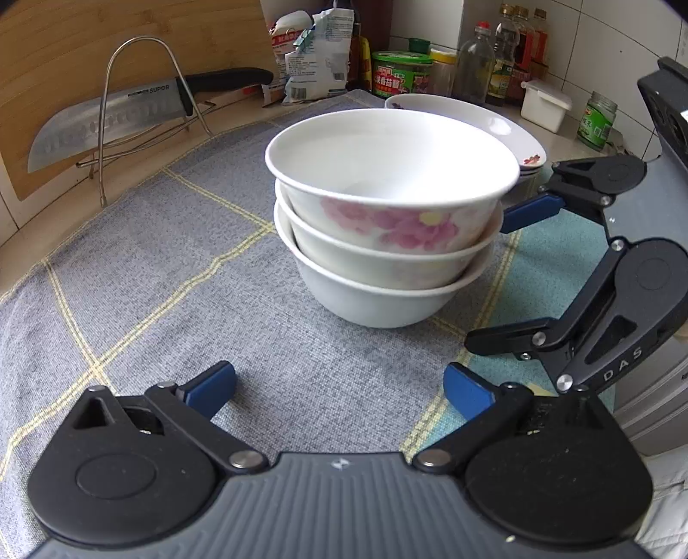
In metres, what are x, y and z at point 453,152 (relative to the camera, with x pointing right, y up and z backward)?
(0.059, 0.073, -0.151)

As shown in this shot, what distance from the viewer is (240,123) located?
13.99 inches

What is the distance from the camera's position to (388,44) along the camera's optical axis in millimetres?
474

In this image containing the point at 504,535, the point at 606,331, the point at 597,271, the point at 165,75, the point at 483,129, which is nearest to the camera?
the point at 504,535

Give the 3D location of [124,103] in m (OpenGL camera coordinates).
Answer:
(-0.204, 0.176, -0.213)

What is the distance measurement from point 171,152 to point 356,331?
298 mm

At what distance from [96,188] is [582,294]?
0.43 m

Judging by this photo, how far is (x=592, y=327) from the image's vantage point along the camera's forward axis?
4.55 inches

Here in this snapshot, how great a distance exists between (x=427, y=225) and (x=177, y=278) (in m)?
0.16

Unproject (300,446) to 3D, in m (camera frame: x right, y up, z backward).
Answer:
(-0.017, -0.068, -0.127)

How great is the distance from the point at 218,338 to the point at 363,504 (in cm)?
13.3

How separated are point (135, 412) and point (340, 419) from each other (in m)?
0.09

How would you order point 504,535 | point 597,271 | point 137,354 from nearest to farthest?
point 504,535 < point 597,271 < point 137,354

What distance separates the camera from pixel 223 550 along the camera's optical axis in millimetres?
34

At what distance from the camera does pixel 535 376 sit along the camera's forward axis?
0.15 meters

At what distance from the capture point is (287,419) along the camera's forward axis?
0.14 meters

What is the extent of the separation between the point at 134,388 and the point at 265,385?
0.07m

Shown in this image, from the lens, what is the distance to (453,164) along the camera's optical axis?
0.15 m

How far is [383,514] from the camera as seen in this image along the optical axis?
0.143 feet

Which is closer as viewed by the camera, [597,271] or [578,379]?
[578,379]

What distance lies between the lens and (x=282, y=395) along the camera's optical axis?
143 millimetres

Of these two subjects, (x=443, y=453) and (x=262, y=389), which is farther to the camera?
(x=262, y=389)

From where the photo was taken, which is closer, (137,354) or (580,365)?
(580,365)
